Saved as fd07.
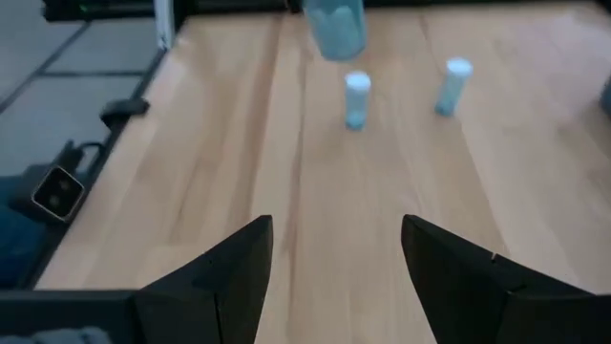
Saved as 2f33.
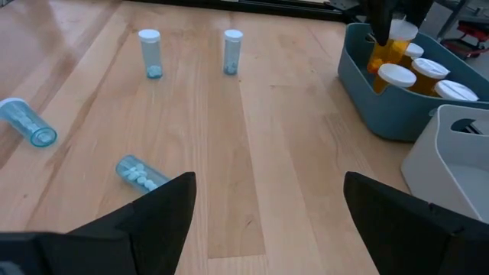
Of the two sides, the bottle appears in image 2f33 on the left.
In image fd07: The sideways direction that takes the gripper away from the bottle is left.
